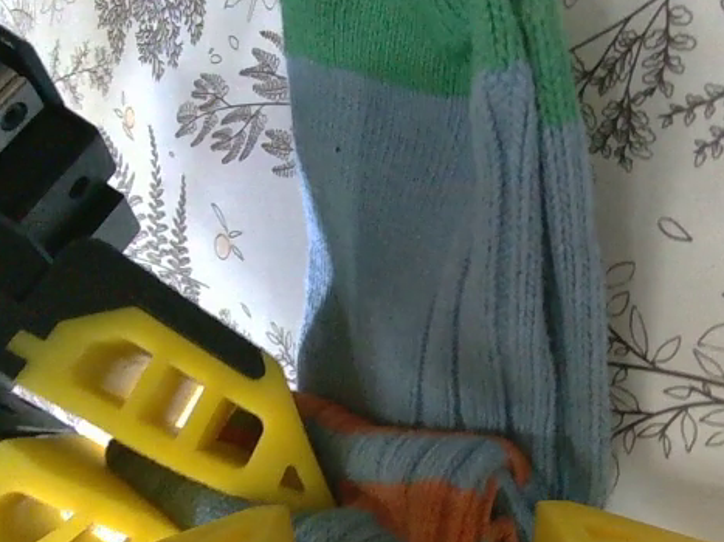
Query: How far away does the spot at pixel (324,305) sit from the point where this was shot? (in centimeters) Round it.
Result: 14 centimeters
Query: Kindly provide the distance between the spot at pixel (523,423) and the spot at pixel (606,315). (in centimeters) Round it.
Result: 2 centimeters
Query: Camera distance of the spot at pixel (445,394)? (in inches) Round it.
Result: 4 inches
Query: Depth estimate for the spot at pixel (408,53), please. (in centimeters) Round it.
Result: 11 centimeters
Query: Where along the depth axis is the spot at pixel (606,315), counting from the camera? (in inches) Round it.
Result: 4 inches
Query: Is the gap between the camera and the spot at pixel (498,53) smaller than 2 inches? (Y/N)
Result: N
